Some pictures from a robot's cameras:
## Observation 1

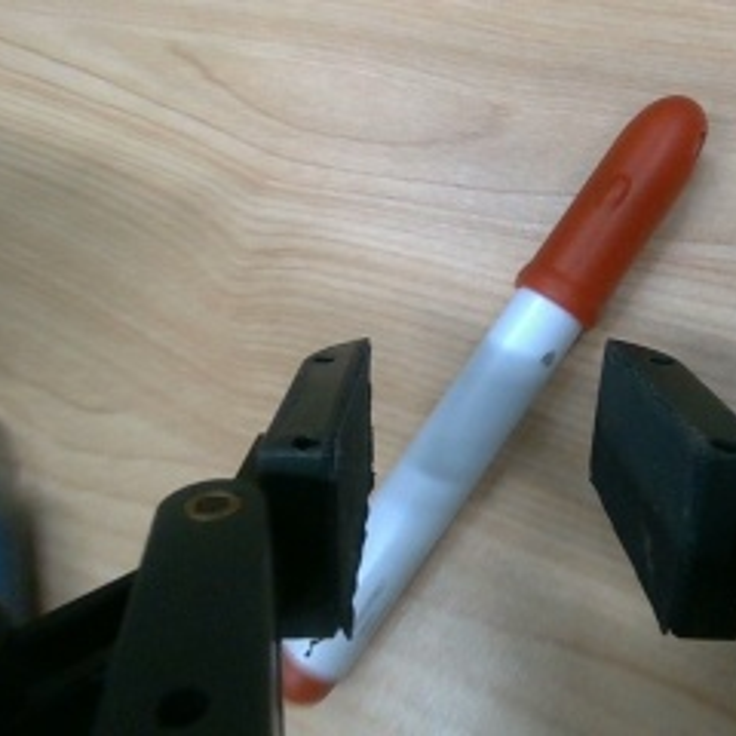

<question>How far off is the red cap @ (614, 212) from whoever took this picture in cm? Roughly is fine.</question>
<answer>12 cm</answer>
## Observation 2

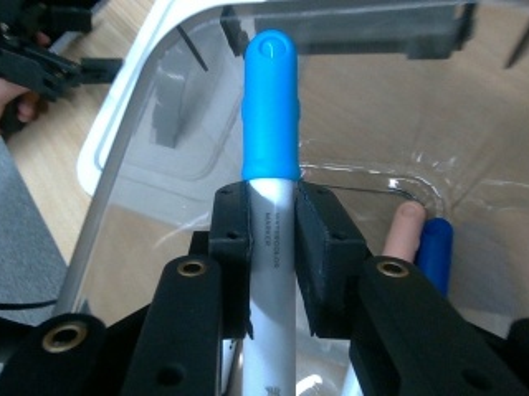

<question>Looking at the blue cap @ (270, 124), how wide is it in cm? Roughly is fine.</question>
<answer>2 cm</answer>
